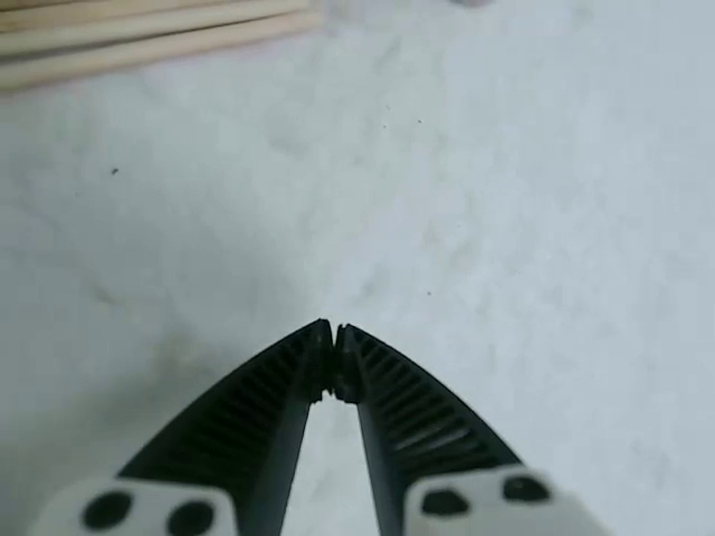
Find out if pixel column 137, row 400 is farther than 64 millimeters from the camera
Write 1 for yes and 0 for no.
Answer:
1
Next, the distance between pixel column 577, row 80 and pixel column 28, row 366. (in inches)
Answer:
8.4 inches
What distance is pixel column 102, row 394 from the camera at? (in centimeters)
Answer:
13.1 centimeters
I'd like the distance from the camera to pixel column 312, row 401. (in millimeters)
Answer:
119 millimeters
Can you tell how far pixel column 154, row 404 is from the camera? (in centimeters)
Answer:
13.5 centimeters
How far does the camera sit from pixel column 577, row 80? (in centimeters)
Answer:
20.7 centimeters
